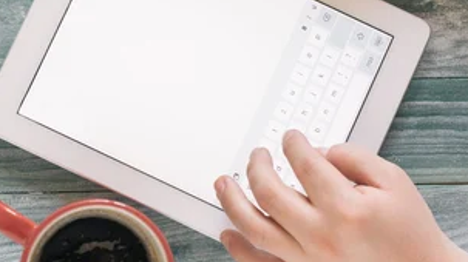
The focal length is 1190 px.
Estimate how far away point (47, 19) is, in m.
0.777
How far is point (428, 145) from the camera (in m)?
0.809
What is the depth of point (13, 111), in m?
0.774
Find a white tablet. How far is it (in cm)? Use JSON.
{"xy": [190, 54], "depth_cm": 77.5}
